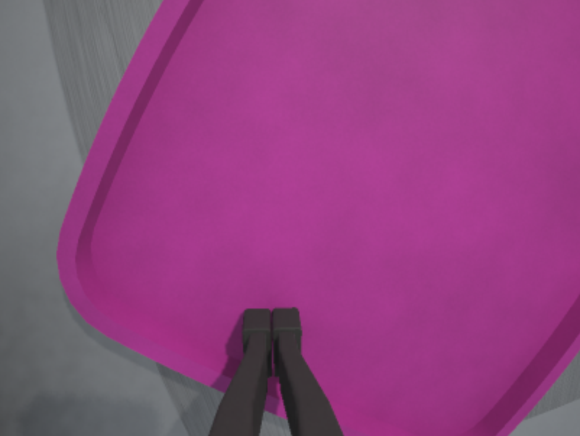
Input: What's the depth to the tray at (394, 161) (cm)?
Output: Around 14.8 cm.
Input: What is the distance between the camera and point (317, 233) (cm)?
Output: About 15.4 cm.
Input: closer to camera: point (123, 9) or point (52, 297)?
Output: The closer one is point (123, 9).
Input: So how far away from us is point (177, 123) in this picture (cm)?
Output: 14.2 cm from the camera.
